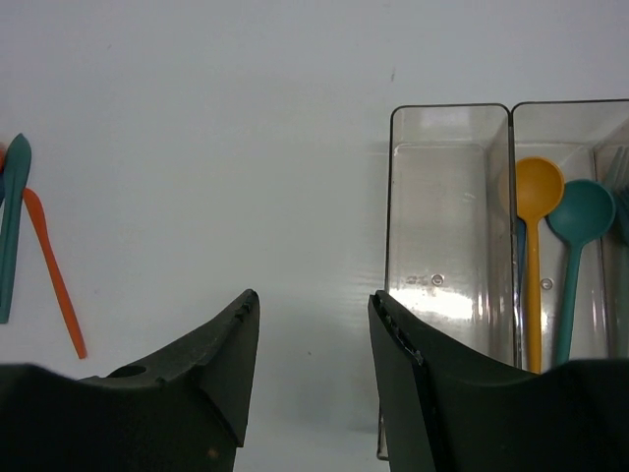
Prompt: From the camera's point of view, is the spot at pixel <586, 168> or the spot at pixel <78, 71> farther away?
A) the spot at pixel <586, 168>
B) the spot at pixel <78, 71>
Response: B

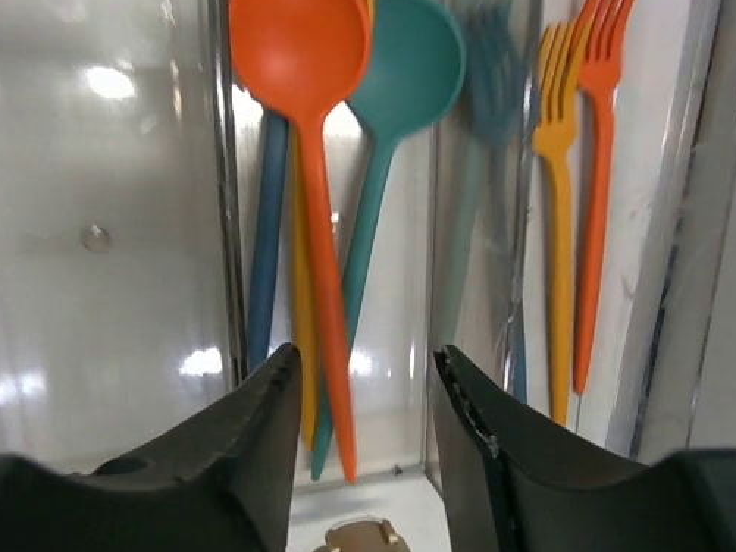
Prompt: From the camera's point of view, is the spot at pixel <234, 222> or the spot at pixel <701, 445> farther away?
A) the spot at pixel <701, 445>
B) the spot at pixel <234, 222>
Response: A

